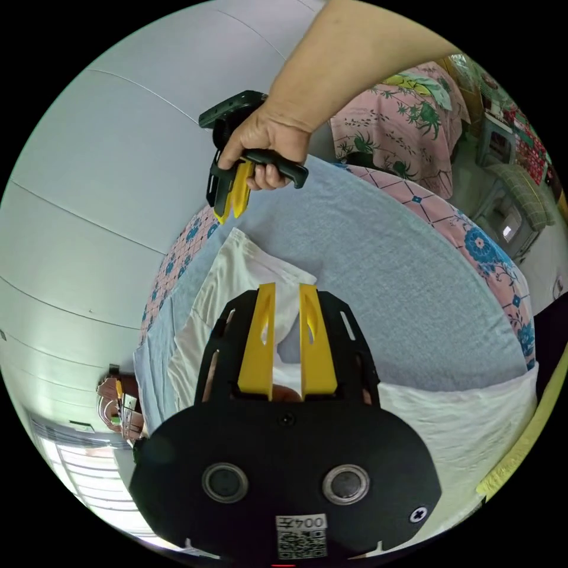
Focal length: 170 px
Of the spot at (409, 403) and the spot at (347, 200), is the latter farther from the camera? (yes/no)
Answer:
yes
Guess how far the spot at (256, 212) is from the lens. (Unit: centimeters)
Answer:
Estimated at 42.0 cm.
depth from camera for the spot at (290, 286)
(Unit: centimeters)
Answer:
It's roughly 30.2 cm from the lens.
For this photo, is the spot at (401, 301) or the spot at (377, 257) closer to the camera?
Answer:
Looks like the spot at (401, 301).
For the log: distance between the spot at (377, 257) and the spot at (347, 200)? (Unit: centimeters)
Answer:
The distance is about 13.7 cm.
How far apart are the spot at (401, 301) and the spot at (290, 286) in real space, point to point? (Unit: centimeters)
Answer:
18.5 cm or so.
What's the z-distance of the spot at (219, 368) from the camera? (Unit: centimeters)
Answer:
It's 6.5 cm away.
